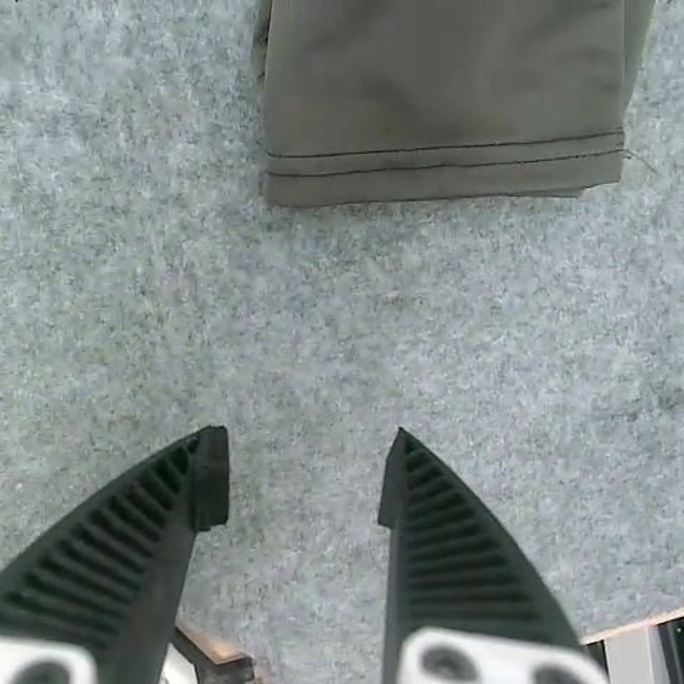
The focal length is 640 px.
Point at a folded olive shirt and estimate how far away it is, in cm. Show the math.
Position in the image: (442, 86)
Endpoints: (264, 103), (627, 103)
Span in the image = 627 - 264 = 363 px
Real span ~ 13.9 cm
Depth = focal length * real span / span in the image = 640 * 13.9 / 363 = 24.5 cm
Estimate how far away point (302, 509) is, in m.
0.269
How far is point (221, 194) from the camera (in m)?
0.250
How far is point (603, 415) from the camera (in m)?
0.286
